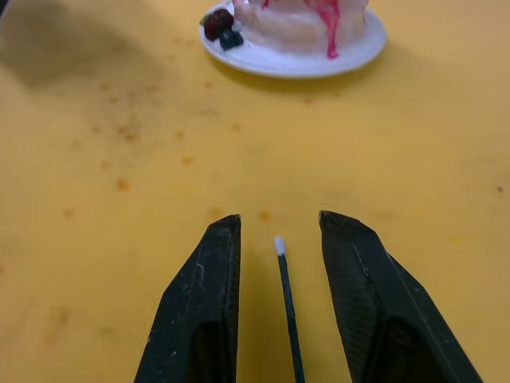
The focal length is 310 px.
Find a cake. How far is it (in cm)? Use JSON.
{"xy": [307, 27], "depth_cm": 17.7}
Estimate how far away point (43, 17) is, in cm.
26.6
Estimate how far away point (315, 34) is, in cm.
18.0
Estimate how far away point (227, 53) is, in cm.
19.8
